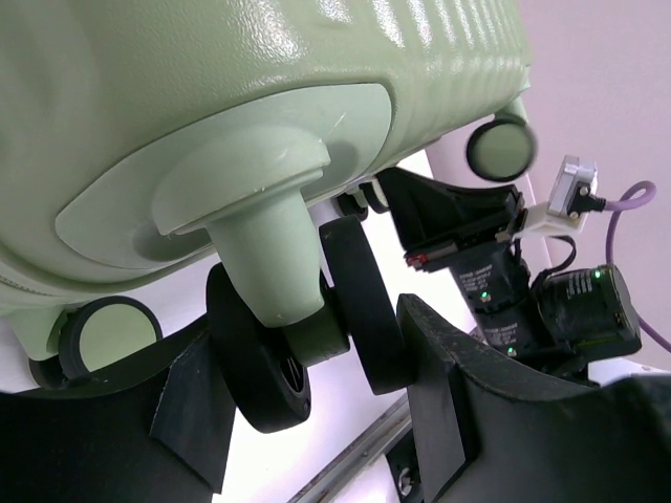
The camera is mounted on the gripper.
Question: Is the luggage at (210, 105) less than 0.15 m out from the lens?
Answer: yes

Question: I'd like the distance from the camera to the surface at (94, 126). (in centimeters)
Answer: Roughly 8.8 cm.

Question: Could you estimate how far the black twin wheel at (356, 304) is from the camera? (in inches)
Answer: Roughly 4.5 in from the viewpoint.

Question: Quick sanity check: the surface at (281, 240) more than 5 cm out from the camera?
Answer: yes

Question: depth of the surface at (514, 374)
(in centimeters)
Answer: About 7.5 cm from the camera.

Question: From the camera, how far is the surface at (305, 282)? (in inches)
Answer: Maybe 4.2 in.

